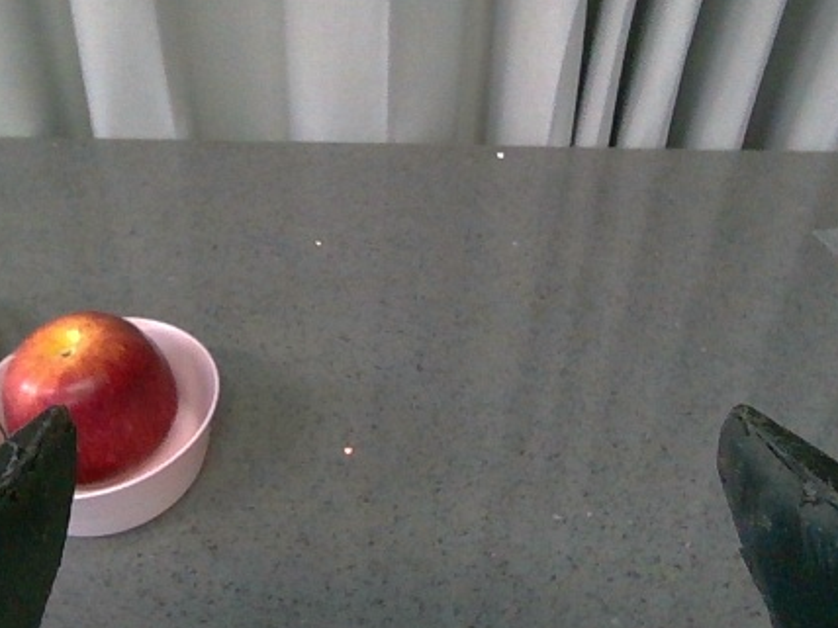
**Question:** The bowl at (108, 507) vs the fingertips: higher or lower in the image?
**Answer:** lower

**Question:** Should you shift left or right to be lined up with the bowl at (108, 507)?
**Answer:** left

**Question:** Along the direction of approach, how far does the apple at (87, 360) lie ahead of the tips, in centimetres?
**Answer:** 19.8 centimetres

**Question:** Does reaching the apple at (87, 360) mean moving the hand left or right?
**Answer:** left

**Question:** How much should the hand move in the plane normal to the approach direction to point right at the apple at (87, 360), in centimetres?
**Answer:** left 11.7 centimetres / down 14.3 centimetres

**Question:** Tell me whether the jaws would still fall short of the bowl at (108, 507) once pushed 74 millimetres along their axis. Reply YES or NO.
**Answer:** YES

